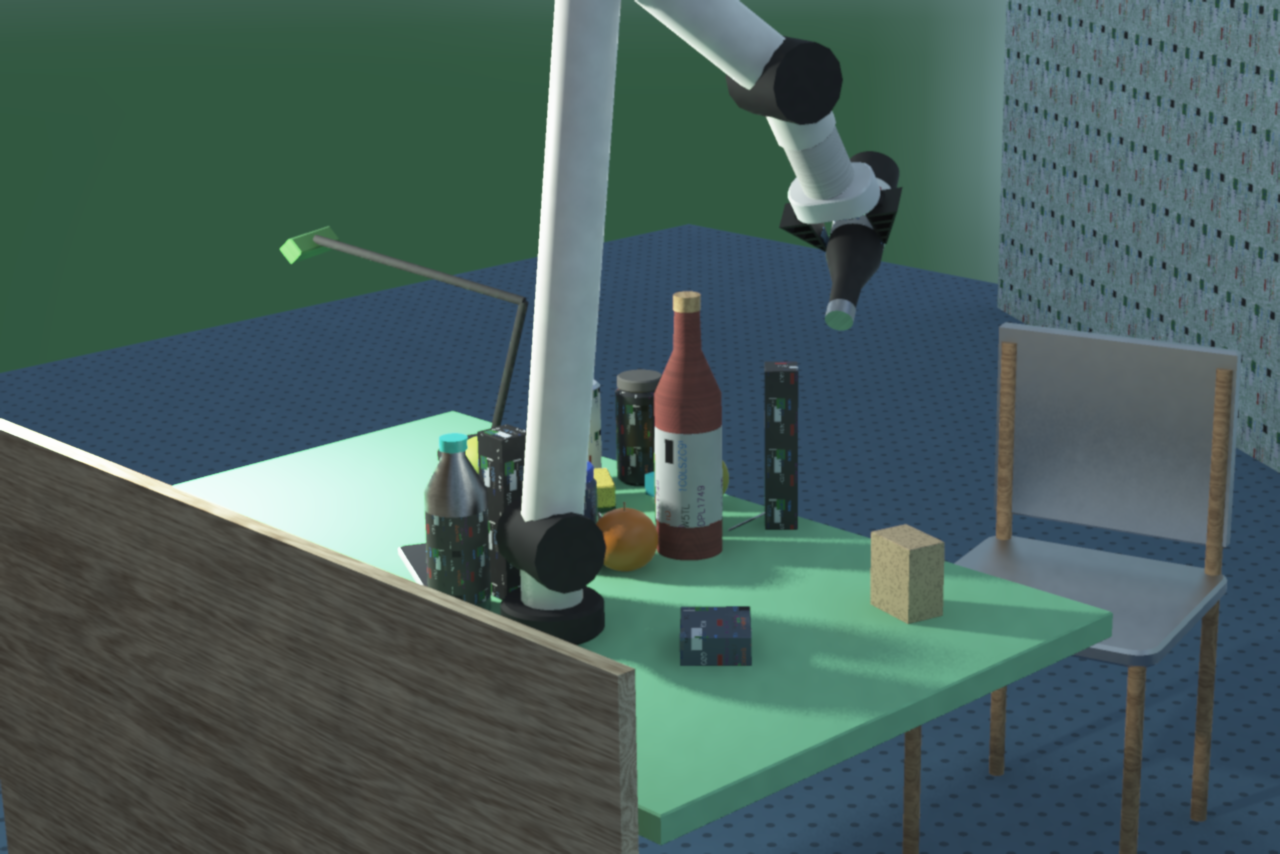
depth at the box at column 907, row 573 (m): 2.39
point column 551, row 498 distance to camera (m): 2.33
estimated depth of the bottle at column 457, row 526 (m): 2.41
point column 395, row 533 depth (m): 2.70
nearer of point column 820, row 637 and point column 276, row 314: point column 820, row 637
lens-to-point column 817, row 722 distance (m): 2.17
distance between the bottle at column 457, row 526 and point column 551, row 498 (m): 0.13
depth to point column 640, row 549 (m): 2.54
